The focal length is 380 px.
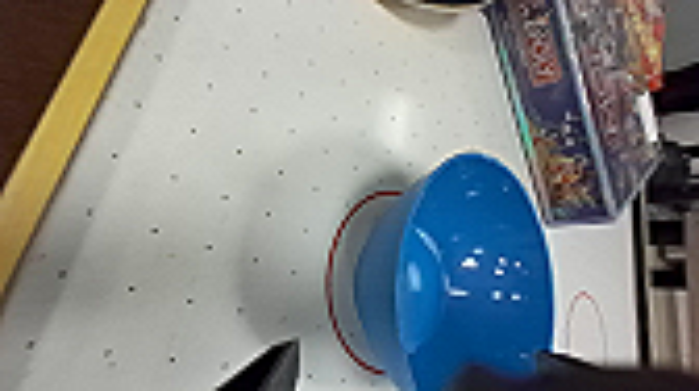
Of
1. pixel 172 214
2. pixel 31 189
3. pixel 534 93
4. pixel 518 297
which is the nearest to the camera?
pixel 31 189

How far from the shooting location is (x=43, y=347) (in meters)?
0.141

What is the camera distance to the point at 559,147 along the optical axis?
15.54 inches

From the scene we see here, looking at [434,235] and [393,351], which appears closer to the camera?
[393,351]

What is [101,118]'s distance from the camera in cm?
16.2

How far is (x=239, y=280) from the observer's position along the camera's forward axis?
191mm

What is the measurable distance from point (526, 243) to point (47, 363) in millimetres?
269

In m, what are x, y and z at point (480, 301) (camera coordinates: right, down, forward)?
(0.095, 0.076, 0.272)

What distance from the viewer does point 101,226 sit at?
15.7 centimetres

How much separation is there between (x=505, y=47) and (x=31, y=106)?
0.400 m

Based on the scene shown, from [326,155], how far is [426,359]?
5.86 inches

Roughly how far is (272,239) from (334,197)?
0.050 meters

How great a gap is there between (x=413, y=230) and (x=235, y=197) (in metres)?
0.135

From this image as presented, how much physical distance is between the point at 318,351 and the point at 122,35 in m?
0.184

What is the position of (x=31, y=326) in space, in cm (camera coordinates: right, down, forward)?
(-11.8, 4.9, 13.9)

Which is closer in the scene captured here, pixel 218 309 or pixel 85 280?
pixel 85 280

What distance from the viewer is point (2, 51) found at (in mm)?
138

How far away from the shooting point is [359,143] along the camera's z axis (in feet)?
0.840

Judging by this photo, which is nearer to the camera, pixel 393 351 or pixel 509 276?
pixel 393 351

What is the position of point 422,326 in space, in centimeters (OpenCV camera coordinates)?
(5.2, 9.2, 26.6)

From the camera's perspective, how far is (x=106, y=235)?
0.517 ft

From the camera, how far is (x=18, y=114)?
13.8 centimetres

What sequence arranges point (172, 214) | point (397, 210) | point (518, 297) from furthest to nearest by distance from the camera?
point (518, 297) > point (397, 210) > point (172, 214)
